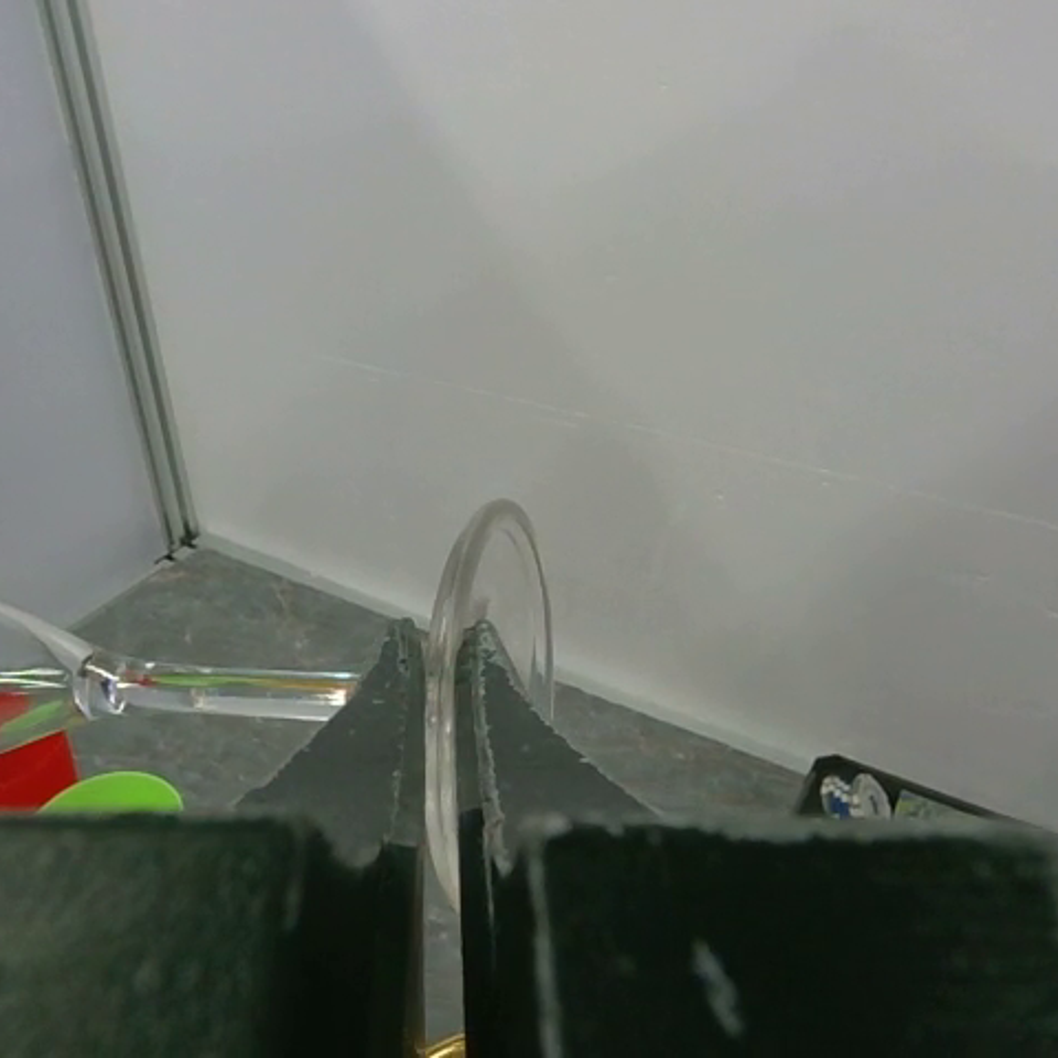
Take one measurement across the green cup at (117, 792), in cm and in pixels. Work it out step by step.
True size ~ 6.5 cm
Endpoints: (60, 792), (177, 792)
Size in the image = 177 - 60 = 117 px
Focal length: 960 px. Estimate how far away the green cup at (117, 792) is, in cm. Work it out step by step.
Depth = focal length * true size / size in the image = 960 * 6.5 / 117 = 53.3 cm
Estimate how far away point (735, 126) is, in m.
0.573
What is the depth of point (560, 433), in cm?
74.4
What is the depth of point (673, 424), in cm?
68.7
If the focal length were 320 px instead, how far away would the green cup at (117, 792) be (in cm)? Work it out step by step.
Depth = focal length * true size / size in the image = 320 * 6.5 / 117 = 17.8 cm
